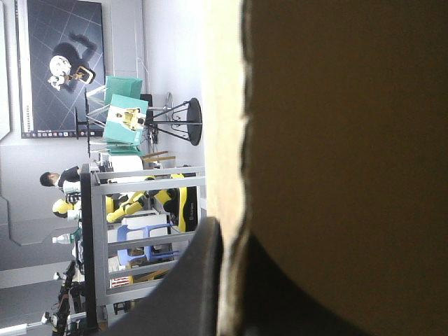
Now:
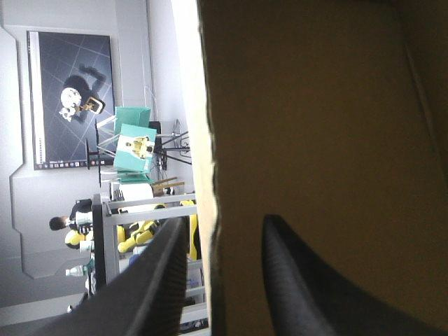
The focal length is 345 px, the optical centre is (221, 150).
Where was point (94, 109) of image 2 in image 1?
[84, 79]
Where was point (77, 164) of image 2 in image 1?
[66, 134]
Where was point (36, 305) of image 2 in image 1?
[22, 273]
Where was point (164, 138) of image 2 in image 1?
[156, 111]
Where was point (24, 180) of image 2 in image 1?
[11, 148]
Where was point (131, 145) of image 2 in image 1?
[121, 116]
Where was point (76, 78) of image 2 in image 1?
[66, 46]
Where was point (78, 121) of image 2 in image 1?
[67, 90]
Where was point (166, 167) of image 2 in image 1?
[157, 141]
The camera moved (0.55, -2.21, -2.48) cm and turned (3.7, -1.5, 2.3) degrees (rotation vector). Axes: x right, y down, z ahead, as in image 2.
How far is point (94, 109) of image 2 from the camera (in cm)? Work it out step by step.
In image 1: (84, 79)
Lens distortion: small
Corrected for the turn = (84, 79) rotated by (-3.7, 1.5, -2.3) degrees = (93, 108)
Disparity in x = 93 - 94 = -1 px, too small to triangulate
Estimated depth ~ 481.4 cm
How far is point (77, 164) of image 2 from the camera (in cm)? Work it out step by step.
In image 1: (66, 134)
Lens distortion: small
Corrected for the turn = (66, 134) rotated by (-3.7, 1.5, -2.3) degrees = (77, 162)
Disparity in y = 162 - 164 = -2 px, too small to triangulate
Estimated depth ~ 470.9 cm
